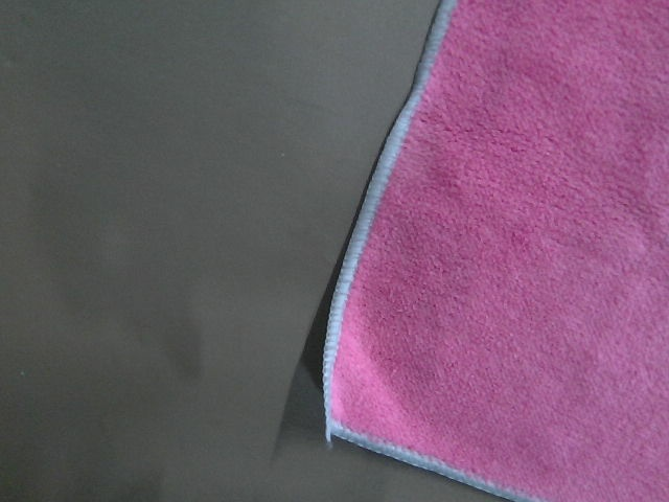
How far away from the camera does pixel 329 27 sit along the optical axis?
19.2 centimetres

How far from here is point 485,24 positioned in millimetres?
189

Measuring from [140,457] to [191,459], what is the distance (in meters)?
0.022

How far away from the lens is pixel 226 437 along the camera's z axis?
20.8 centimetres

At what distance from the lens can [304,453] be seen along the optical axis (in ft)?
0.683

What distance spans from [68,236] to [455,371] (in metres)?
0.169

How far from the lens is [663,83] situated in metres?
0.190

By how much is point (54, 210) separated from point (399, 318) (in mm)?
148

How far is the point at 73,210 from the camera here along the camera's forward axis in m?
0.199

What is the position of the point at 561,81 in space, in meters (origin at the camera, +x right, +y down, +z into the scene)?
(0.089, -0.068, 0.190)

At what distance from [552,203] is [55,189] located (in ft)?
0.659

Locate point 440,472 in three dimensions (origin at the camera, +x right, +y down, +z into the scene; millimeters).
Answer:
(45, 93, 206)

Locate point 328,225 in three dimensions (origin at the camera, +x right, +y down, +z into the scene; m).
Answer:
(-0.003, -0.012, 0.199)

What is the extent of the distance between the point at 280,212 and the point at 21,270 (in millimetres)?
110

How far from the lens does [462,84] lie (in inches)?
7.54

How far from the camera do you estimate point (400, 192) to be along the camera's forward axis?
0.639 feet

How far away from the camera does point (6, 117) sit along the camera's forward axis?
0.641 feet

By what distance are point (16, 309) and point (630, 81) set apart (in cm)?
26.6
